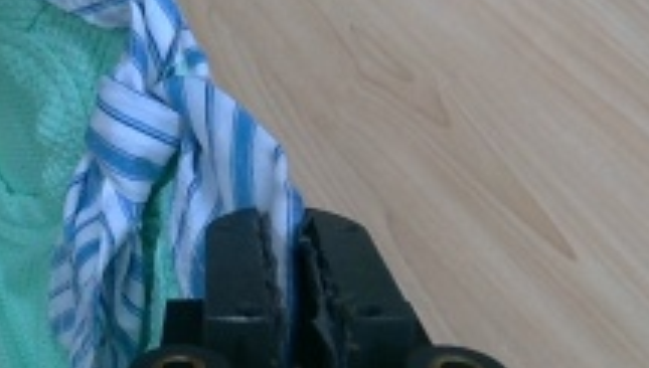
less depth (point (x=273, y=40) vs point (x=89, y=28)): point (x=89, y=28)
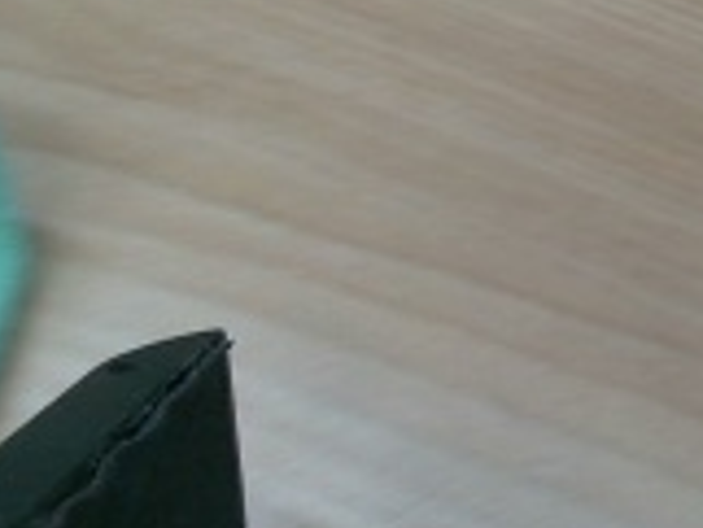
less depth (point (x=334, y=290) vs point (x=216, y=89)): point (x=334, y=290)
